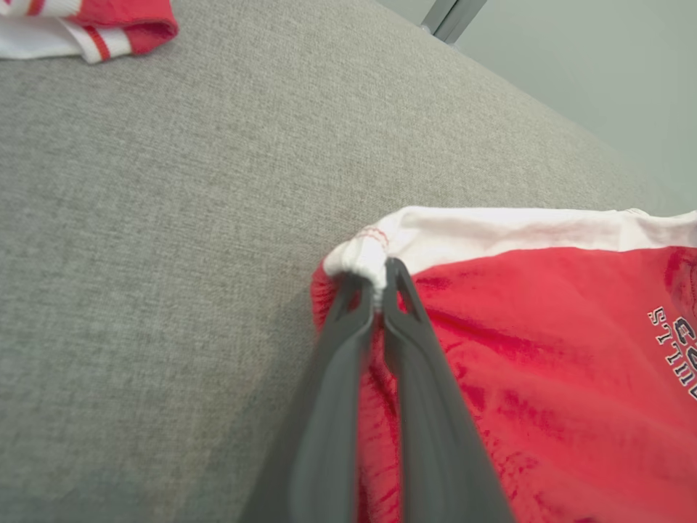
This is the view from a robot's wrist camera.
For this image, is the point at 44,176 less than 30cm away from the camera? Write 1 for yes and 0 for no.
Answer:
1
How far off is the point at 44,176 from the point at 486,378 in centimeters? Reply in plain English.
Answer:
Looks like 16.4cm.
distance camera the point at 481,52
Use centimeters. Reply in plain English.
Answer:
63.6cm from the camera.
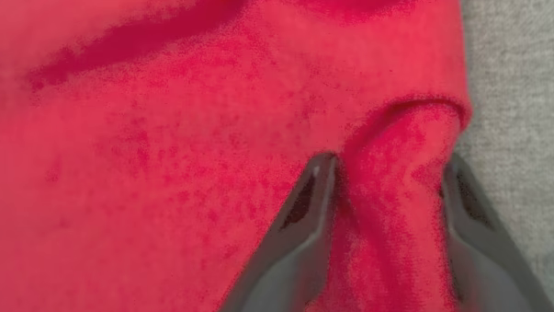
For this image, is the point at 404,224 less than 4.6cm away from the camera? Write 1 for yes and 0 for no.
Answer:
0
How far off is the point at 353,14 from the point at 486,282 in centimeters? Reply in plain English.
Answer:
Looks like 6.5cm.
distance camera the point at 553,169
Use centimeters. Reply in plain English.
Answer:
8.5cm from the camera.
